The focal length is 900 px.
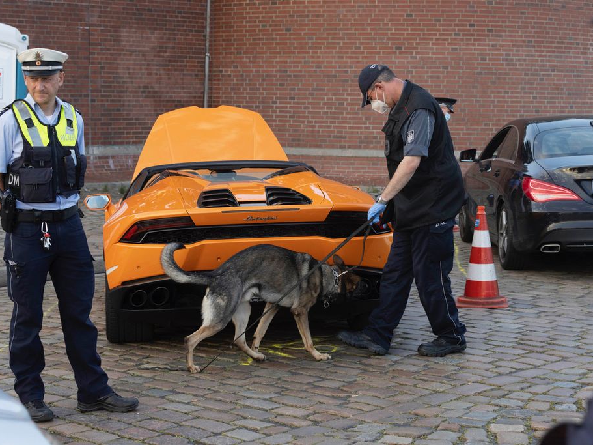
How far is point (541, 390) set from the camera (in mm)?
5256

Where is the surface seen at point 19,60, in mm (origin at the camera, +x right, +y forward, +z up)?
(-1480, 4847, 864)

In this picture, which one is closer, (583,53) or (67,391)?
(67,391)

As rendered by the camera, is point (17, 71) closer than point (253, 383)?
No

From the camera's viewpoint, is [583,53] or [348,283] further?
[583,53]

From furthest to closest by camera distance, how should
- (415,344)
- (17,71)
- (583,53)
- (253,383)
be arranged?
1. (583,53)
2. (17,71)
3. (415,344)
4. (253,383)

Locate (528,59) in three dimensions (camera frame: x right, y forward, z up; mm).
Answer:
(4267, 16537, 2988)

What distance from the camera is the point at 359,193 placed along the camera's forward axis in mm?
6488

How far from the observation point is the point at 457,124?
16.6 meters

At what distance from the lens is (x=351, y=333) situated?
6.42m

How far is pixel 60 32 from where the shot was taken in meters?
15.7

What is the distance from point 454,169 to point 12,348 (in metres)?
3.01

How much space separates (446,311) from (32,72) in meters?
3.08

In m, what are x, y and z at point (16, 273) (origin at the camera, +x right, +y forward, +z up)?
(-1.48, 4.79, -0.27)

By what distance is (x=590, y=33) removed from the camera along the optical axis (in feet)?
55.5

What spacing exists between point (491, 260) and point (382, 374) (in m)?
2.44

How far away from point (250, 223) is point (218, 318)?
0.65 m

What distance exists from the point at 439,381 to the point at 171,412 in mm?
1657

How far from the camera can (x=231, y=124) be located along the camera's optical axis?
7.91 m

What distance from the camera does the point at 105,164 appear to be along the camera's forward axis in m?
16.6

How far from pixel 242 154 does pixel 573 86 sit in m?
11.1

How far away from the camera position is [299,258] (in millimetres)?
5875

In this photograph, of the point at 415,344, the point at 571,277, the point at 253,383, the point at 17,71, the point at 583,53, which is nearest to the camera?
the point at 253,383
